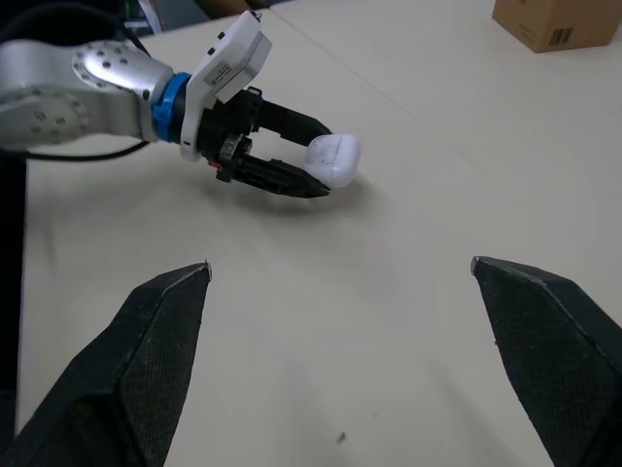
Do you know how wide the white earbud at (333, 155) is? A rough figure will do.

roughly 42 mm

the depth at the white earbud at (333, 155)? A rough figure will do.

roughly 295 mm

